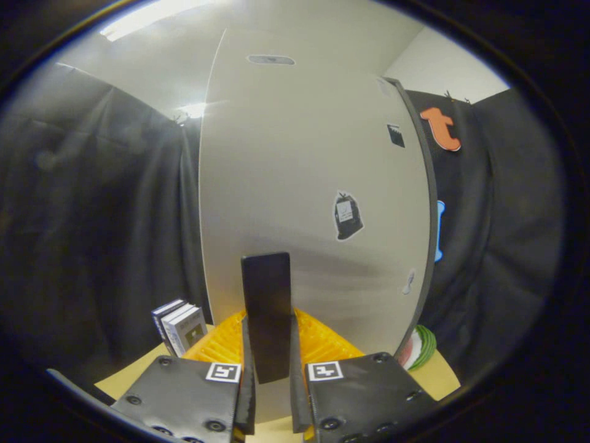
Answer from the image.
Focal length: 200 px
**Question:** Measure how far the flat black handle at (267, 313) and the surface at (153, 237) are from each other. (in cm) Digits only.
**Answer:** 86.5

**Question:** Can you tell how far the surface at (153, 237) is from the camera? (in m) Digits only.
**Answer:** 0.733

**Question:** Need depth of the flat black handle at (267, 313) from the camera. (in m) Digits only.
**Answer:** 0.119

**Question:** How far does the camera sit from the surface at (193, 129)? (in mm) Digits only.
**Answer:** 895

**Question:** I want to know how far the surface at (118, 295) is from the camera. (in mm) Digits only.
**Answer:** 497

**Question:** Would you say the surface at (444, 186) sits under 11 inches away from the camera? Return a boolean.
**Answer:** false

